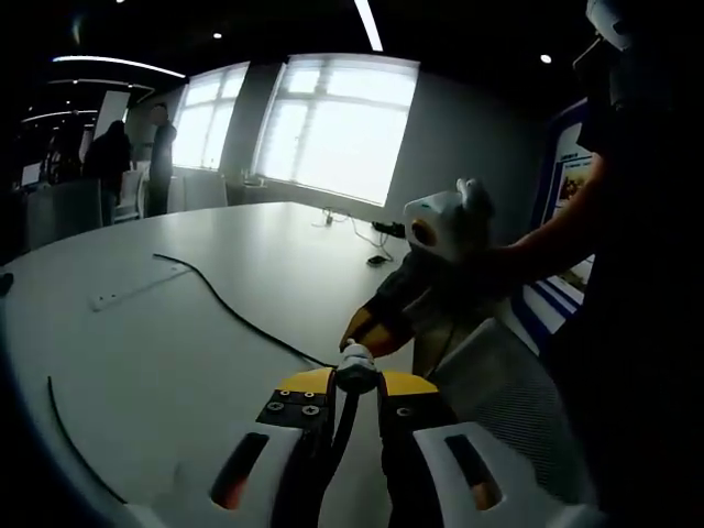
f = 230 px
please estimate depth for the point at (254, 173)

2.66 m

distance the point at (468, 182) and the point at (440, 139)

2.21 m

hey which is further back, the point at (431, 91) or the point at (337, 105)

the point at (337, 105)

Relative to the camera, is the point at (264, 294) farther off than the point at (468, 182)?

yes

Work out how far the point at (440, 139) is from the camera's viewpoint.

1.92 m

